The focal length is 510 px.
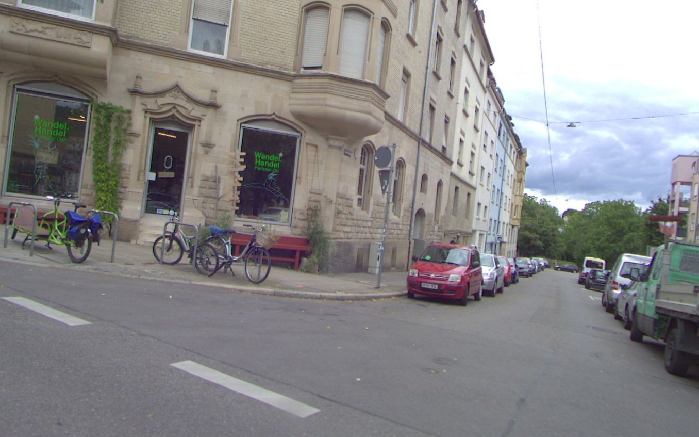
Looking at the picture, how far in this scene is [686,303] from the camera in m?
7.73

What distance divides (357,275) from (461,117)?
18672 millimetres

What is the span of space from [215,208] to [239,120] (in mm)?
2481

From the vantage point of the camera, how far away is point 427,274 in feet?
42.3

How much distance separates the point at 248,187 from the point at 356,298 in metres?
10.3

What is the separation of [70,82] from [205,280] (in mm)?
7242

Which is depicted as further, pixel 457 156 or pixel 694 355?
pixel 457 156

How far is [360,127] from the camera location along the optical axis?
1497 centimetres

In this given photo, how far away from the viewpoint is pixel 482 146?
4021 cm

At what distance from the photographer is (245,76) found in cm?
1432

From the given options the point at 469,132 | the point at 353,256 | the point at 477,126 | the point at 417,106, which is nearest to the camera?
the point at 353,256

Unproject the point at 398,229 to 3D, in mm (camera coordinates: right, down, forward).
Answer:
(2070, 445, 21538)

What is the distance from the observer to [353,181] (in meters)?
16.4

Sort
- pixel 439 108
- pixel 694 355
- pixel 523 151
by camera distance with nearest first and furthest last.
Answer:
pixel 694 355 < pixel 439 108 < pixel 523 151

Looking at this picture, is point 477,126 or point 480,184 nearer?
point 477,126

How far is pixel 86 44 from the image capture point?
1210 cm

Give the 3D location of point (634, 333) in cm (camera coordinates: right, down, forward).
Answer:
(624, 242, 1141)

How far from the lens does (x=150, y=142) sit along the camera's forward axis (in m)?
13.9

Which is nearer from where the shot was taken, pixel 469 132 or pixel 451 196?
pixel 451 196

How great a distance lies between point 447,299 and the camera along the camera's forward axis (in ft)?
46.7

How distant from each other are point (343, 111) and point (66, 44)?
23.6ft

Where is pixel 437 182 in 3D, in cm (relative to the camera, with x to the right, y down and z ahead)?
(467, -184, 2719)

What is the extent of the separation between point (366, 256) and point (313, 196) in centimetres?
378
